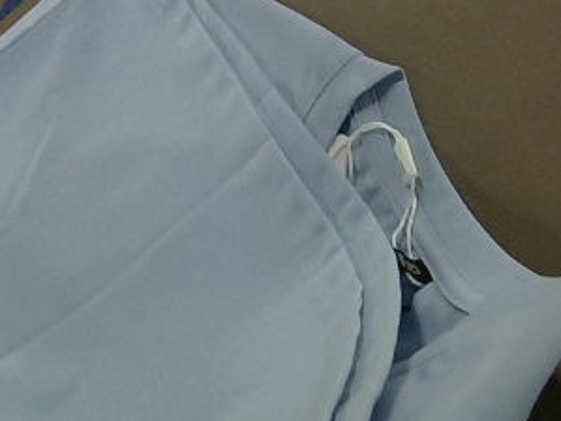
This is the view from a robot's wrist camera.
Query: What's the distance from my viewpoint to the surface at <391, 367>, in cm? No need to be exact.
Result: Roughly 29 cm.
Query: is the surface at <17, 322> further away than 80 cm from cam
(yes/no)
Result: no
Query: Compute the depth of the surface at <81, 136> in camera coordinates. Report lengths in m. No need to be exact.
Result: 0.41 m or so.
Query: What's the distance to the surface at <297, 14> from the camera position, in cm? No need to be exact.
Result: About 39 cm.
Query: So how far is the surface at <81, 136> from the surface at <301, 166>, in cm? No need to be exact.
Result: Roughly 12 cm in a straight line.
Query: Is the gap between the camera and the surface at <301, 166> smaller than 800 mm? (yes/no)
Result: yes
